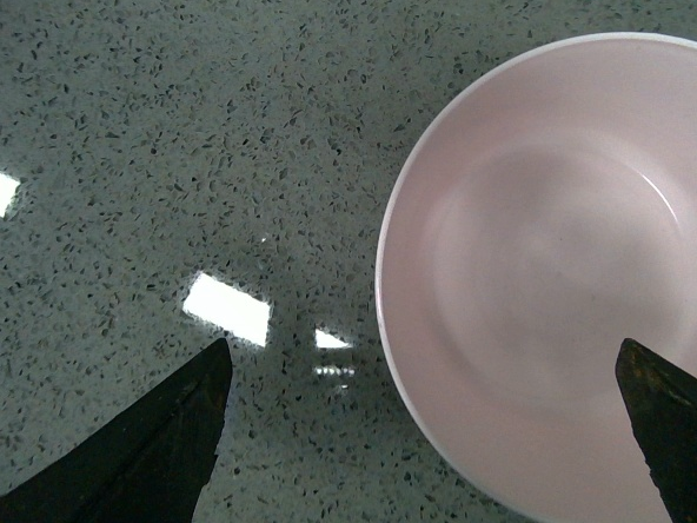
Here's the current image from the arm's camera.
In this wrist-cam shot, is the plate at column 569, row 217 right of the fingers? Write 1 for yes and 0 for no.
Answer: 1
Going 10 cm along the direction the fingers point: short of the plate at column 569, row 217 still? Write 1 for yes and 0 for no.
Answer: 0
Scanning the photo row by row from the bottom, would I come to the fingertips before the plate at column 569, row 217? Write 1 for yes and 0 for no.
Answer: 1
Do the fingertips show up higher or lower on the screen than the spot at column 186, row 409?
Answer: higher
